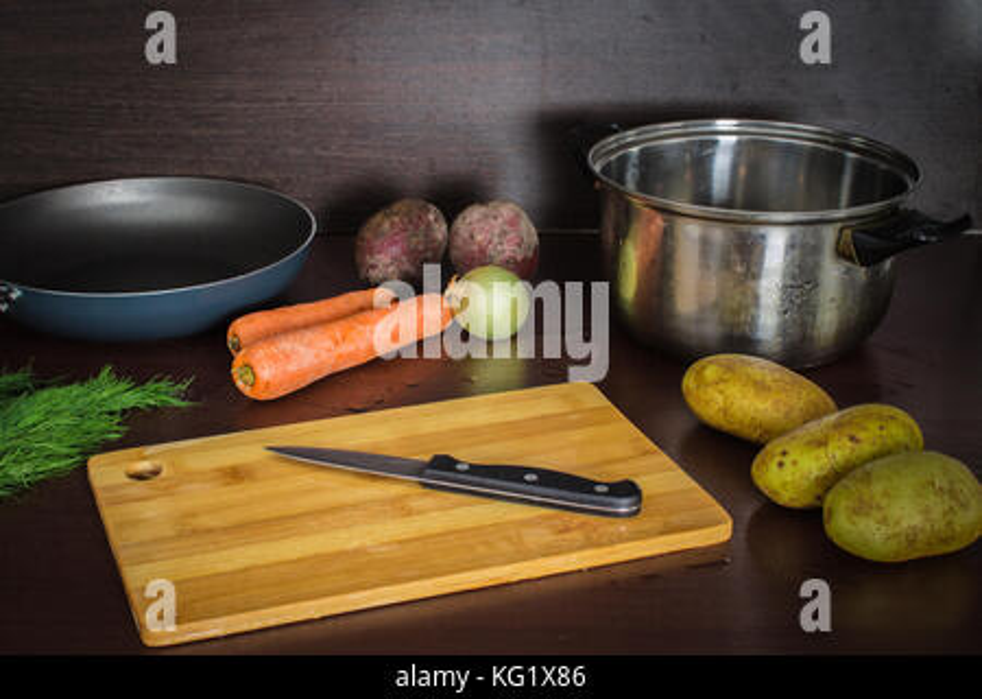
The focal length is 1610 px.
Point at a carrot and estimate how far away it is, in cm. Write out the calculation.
Pixel: (334, 346)
Endpoints: (232, 378), (448, 306)
Span in the image = √((448 − 232)² + (378 − 306)²) = 228 px
Actual span ≈ 15.3 cm
Depth = focal length × actual span ÷ span in the image = 1610 × 15.3 ÷ 228 = 108.0 cm
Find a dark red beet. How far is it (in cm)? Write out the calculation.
Pixel: (400, 241)
Endpoints: (358, 269), (441, 215)
Span in the image = √((441 − 358)² + (269 − 215)²) = 99 px
Actual span ≈ 7.5 cm
Depth = focal length × actual span ÷ span in the image = 1610 × 7.5 ÷ 99 = 122.0 cm
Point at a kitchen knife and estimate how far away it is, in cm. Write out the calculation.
Pixel: (485, 481)
Endpoints: (267, 446), (638, 503)
Span in the image = √((638 − 267)² + (503 − 446)²) = 375 px
Actual span ≈ 21.8 cm
Depth = focal length × actual span ÷ span in the image = 1610 × 21.8 ÷ 375 = 93.6 cm
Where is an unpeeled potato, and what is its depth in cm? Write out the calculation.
Pixel: (830, 451)
Endpoints: (756, 483), (913, 418)
Span in the image = √((913 − 756)² + (483 − 418)²) = 170 px
Actual span ≈ 9.8 cm
Depth = focal length × actual span ÷ span in the image = 1610 × 9.8 ÷ 170 = 92.8 cm
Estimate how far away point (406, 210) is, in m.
1.211
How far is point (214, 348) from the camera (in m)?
1.131
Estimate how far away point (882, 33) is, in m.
1.301
